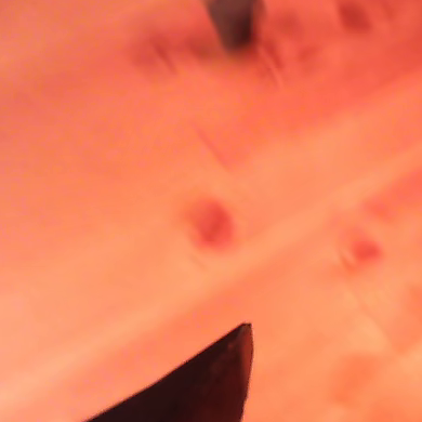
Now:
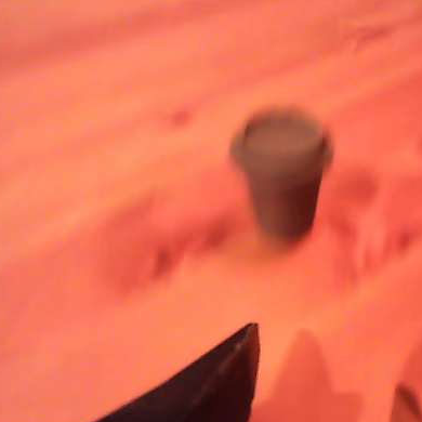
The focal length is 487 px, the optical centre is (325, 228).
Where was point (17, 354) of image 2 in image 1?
[53, 88]
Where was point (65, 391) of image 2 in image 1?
[80, 109]
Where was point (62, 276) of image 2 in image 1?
[72, 48]
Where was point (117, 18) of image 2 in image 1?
out of view
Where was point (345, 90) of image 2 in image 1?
out of view
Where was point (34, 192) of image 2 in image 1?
out of view
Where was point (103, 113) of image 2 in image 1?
out of view
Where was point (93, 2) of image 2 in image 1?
out of view
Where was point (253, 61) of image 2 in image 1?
out of view
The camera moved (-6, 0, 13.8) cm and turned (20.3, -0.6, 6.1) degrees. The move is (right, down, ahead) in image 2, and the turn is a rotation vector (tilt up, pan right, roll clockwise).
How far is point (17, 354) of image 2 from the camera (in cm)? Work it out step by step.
In image 1: (53, 88)
Lens distortion: small
With the camera's turn undone = (53, 88) rotated by (-20.3, 0.6, -6.1) degrees = (63, 293)
Shift in y = 293 − 354 = -61 px
Pixels from centre = 293 − 228 = 65 px
Depth = (focal length × move down − pixels from centre × move ahead) ÷ shift = (487 × 0 − 65 × 13.8) ÷ (-61) = (0 − 897) ÷ (-61) = -897 ÷ (-61) = 14.7 cm
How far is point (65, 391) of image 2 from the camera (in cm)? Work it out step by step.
In image 1: (80, 109)
Lens distortion: small
With the camera's turn undone = (80, 109) rotated by (-20.3, 0.6, -6.1) degrees = (88, 310)
Shift in y = 310 − 391 = -81 px
Pixels from centre = 310 − 228 = 82 px
Depth = (focal length × move down − pixels from centre × move ahead) ÷ shift = (487 × 0 − 82 × 13.8) ÷ (-81) = (0 − 1131.6) ÷ (-81) = -1131.6 ÷ (-81) = 14.0 cm
